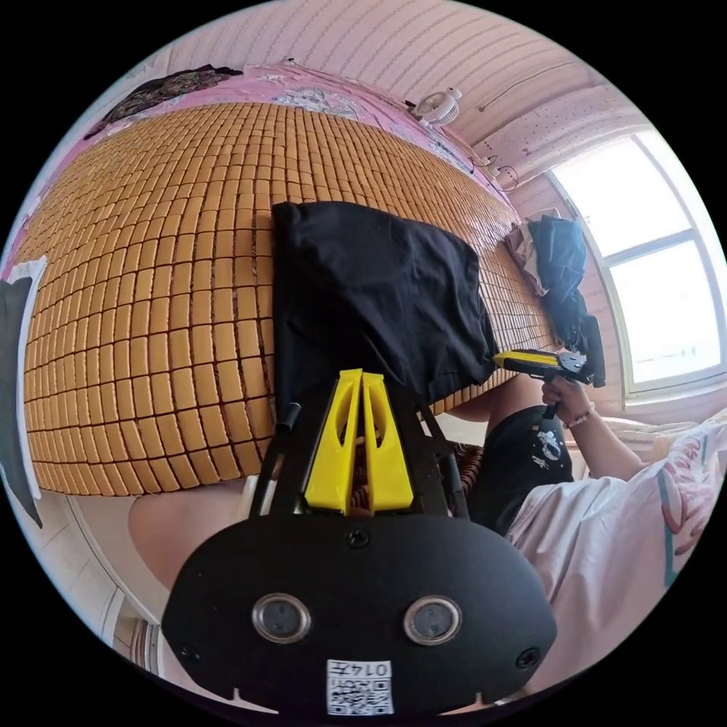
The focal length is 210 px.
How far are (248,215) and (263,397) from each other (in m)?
0.23

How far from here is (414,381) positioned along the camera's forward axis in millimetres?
277

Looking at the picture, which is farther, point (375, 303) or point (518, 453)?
point (518, 453)

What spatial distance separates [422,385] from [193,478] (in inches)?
11.71

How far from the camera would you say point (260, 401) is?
194 mm

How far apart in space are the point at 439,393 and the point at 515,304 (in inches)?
18.45

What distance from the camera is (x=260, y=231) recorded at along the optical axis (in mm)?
212

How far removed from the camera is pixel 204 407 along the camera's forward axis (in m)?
0.17

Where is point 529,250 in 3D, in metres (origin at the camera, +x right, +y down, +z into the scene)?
(0.578, -0.425, 0.557)

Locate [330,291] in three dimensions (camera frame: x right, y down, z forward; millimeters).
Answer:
(-38, -80, 209)

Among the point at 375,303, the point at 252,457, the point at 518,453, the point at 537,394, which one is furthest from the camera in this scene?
the point at 537,394

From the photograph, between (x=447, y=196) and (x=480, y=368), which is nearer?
(x=480, y=368)

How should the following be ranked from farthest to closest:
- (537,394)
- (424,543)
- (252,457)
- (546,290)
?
1. (546,290)
2. (537,394)
3. (252,457)
4. (424,543)

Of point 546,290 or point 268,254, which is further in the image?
point 546,290

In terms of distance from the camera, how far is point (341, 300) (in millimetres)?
212

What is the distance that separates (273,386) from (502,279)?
646mm

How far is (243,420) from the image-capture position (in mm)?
184

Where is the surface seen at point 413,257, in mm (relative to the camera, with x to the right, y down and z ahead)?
(63, -154, 268)

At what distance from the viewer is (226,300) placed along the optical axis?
0.19 meters

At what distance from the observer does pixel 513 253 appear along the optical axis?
599 millimetres

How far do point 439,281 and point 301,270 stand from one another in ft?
0.67

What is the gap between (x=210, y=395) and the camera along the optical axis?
17.1 centimetres

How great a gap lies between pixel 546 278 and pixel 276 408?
2.972 feet
